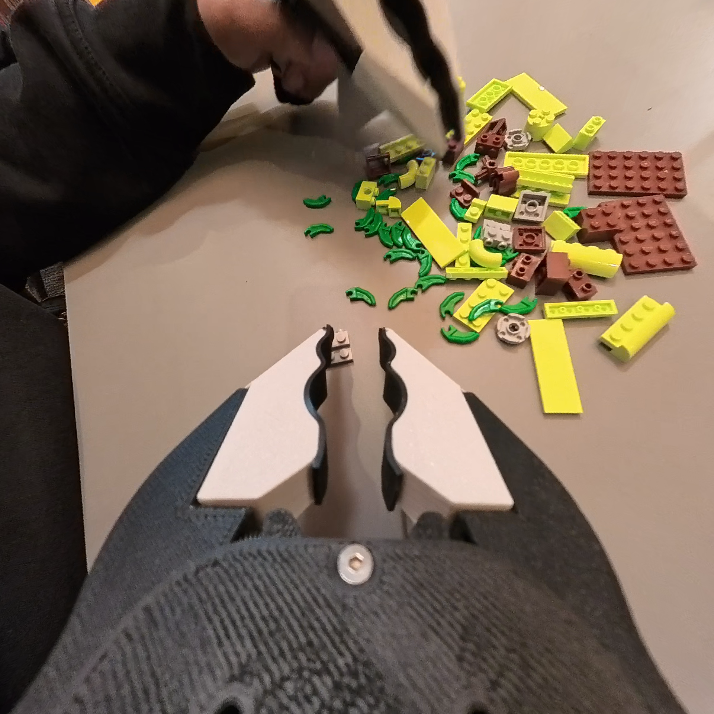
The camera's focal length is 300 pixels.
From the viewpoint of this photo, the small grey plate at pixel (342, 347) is 6.6 in away.
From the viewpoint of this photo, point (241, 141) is 9.6 in away.
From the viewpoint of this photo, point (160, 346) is 7.3 in away.
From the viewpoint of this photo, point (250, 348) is 7.0 in away.
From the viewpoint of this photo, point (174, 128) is 8.5 in away.
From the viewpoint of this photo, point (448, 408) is 3.4 in away.
